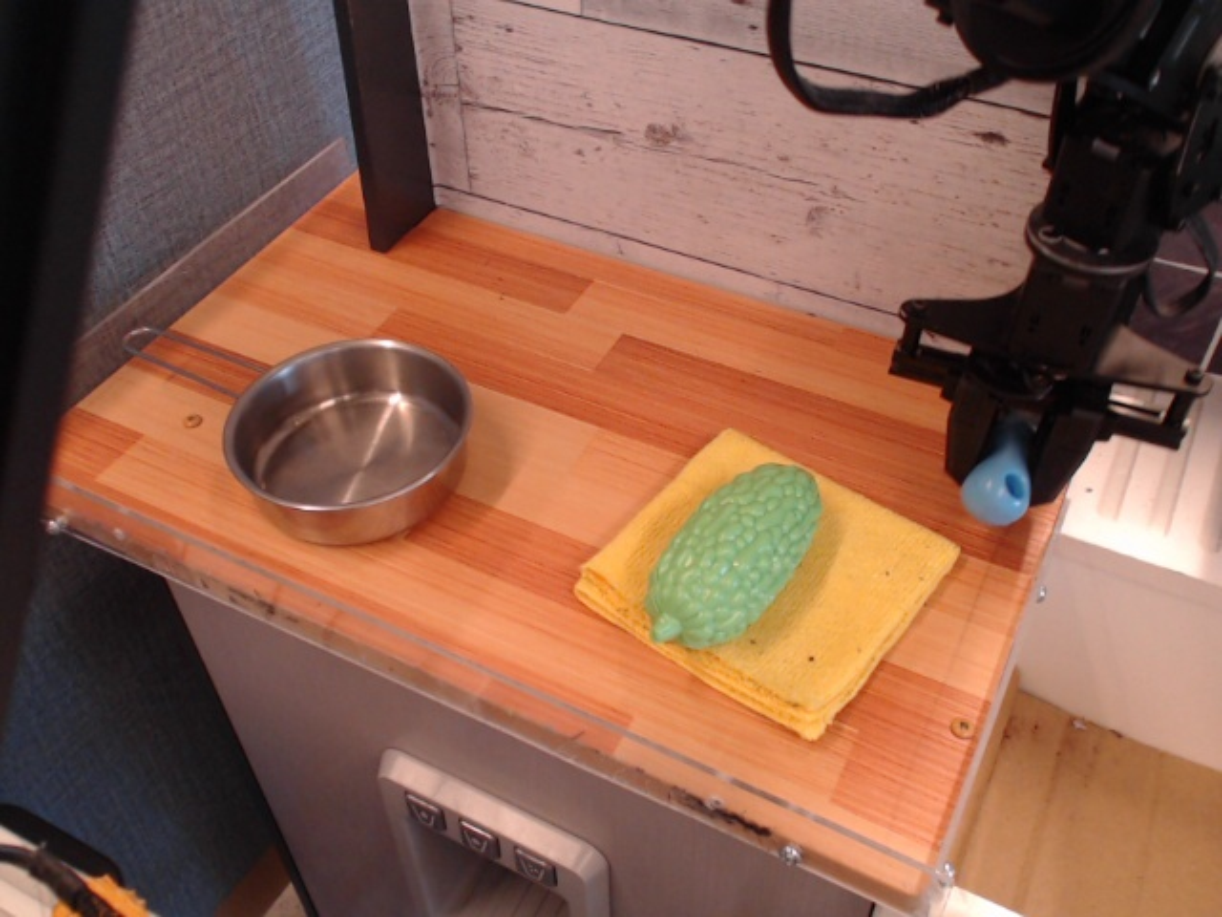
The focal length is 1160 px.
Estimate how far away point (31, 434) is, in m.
0.14
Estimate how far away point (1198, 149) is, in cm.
32.4
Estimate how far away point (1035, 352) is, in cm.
39.1
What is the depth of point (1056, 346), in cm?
38.6
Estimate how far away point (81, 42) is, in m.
0.12
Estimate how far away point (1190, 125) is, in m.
0.32
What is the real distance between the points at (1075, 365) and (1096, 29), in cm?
15.6
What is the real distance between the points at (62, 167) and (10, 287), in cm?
1.5
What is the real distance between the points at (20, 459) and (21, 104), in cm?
4.5
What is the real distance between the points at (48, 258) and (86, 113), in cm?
1.7
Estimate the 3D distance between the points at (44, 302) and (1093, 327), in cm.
32.9
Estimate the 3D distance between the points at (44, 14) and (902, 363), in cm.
34.7
